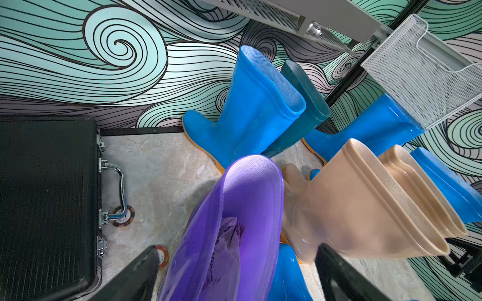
how far in front of the tool tip is the flat black case @ x=47, y=203, along the approach
Use cm. No need to be exact. Answer: 13 centimeters
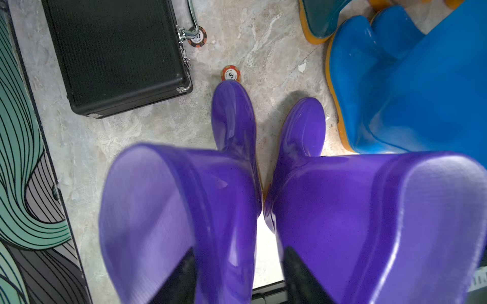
how far in front of the tool tip is the flat black case @ x=119, y=53, along the approach
Use cm. No need to be exact. Answer: 27 centimeters
